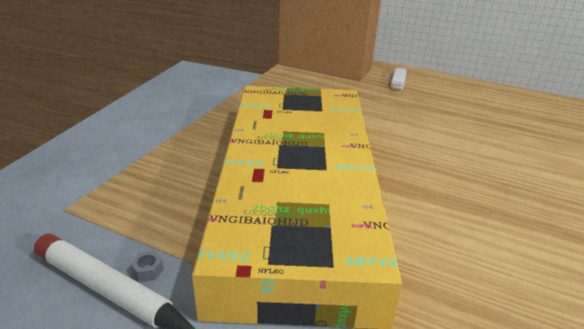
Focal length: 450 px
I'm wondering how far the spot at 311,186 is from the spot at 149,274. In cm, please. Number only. 9
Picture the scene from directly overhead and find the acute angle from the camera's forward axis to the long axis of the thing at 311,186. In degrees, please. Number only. 0
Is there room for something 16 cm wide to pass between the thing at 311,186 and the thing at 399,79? No
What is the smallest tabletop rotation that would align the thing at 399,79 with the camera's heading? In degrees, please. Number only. 15
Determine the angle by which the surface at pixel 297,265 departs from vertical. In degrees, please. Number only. 90
